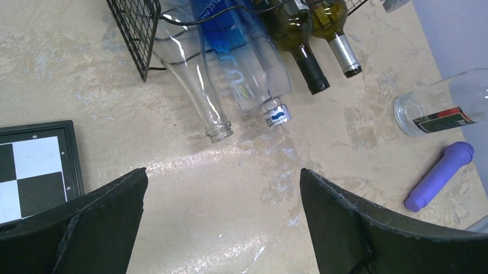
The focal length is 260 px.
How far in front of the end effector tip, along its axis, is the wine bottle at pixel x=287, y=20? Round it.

28 centimetres.

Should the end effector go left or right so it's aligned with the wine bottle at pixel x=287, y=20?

Right.

